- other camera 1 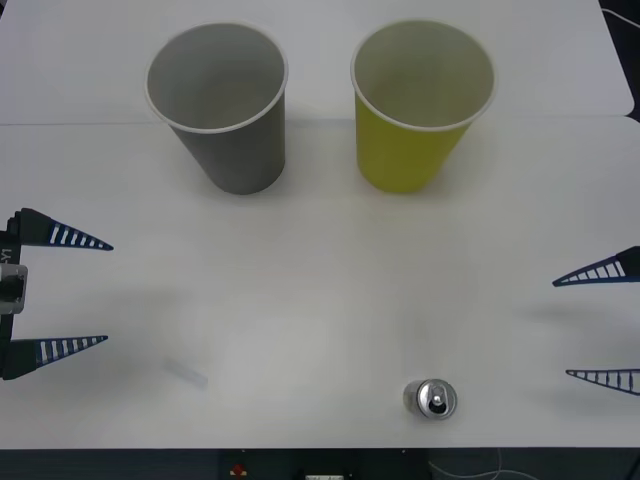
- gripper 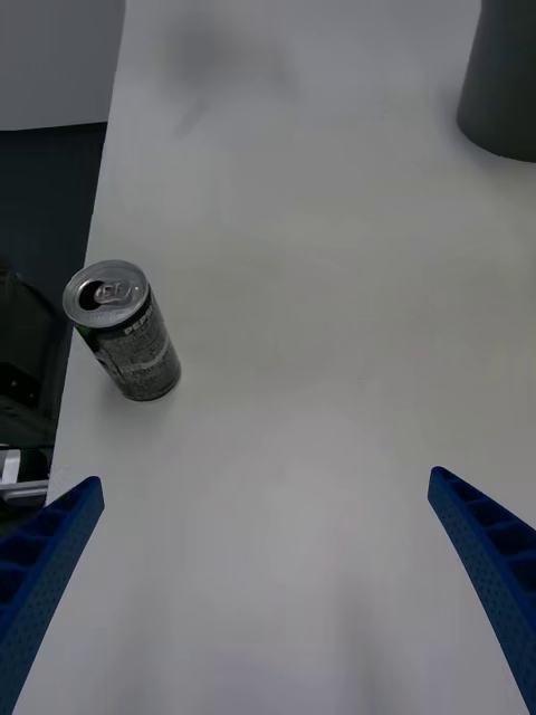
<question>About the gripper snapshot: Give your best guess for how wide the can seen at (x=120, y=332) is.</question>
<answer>0.049 m</answer>
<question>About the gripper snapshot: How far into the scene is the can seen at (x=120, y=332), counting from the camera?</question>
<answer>0.260 m</answer>
